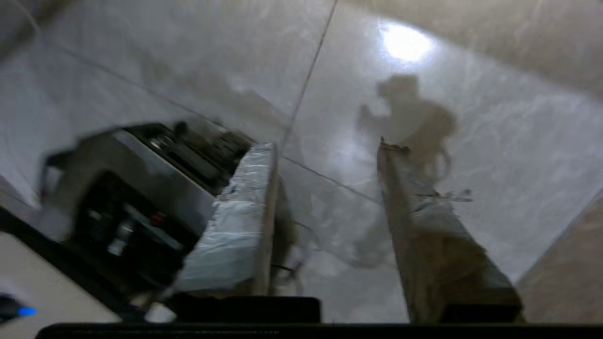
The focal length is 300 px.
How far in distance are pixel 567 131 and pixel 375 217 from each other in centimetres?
36.4

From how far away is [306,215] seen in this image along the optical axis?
707 millimetres

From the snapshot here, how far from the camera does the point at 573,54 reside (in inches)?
18.62

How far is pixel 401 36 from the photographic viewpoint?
539 mm

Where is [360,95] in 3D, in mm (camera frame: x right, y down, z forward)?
(112, -146, 589)

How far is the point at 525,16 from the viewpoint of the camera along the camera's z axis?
0.477 meters

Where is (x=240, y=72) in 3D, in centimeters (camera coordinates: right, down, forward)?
(-13.4, -21.2, 65.0)

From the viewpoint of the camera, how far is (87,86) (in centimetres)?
77.9

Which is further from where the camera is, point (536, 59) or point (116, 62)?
point (116, 62)

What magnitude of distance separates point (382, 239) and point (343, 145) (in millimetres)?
225

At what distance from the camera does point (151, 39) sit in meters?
0.693

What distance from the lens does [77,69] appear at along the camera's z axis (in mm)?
766

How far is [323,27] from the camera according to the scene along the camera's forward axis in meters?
0.574

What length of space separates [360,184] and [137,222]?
425mm

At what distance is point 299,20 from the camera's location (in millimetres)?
584

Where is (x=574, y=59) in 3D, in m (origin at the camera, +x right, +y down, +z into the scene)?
(0.430, -0.177, 0.474)

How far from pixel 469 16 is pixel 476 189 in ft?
0.999

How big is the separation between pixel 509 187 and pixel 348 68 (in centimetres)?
37.1

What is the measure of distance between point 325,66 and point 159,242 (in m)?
0.442
